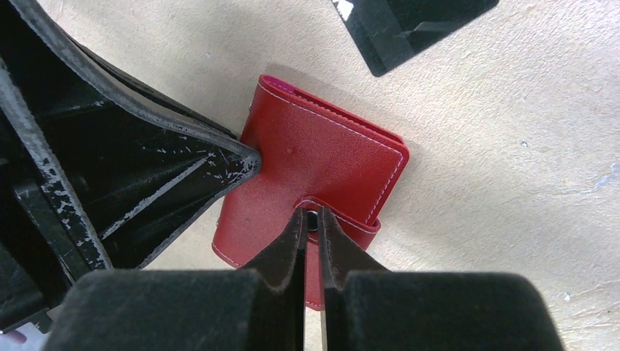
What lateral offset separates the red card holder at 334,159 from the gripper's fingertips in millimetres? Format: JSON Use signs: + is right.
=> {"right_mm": 10}
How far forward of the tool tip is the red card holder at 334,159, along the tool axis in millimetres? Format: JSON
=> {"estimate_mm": 15}
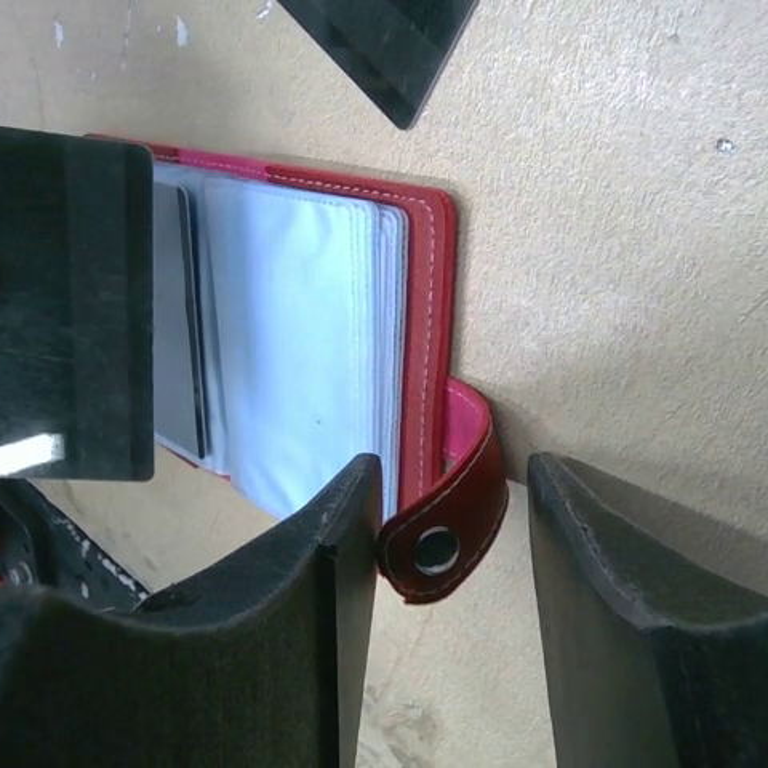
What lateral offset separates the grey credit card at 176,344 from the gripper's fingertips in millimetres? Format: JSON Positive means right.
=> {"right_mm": -86}
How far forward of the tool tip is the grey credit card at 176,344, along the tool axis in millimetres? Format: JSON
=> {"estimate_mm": 65}
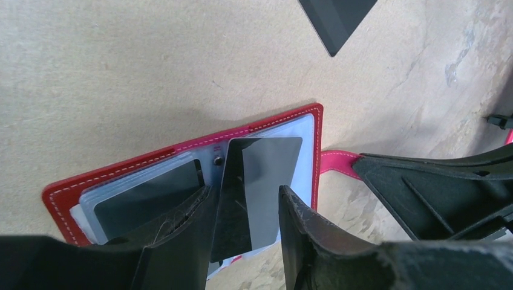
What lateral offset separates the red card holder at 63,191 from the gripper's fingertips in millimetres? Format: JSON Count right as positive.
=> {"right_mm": -79}
